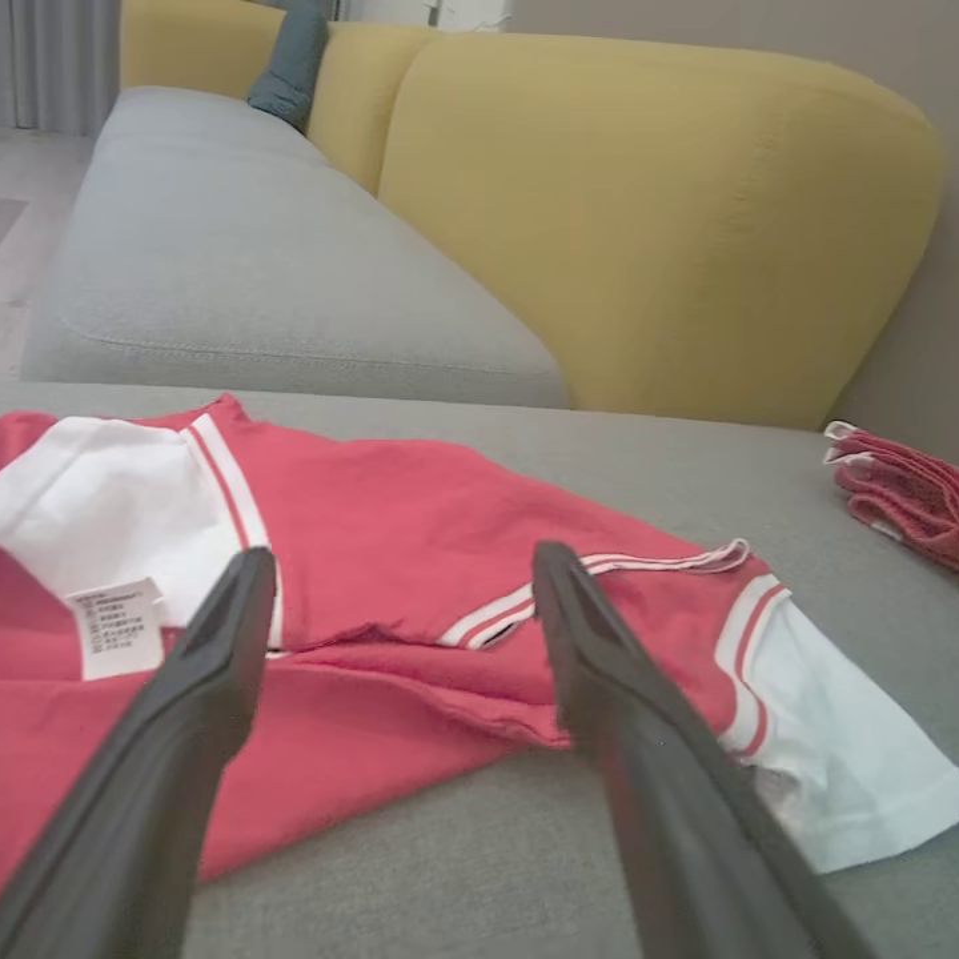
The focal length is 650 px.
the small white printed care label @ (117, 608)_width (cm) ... 2.7
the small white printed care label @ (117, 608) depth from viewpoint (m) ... 0.223
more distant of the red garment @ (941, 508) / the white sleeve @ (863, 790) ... red garment
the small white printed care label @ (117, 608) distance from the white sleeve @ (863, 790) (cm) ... 29.1
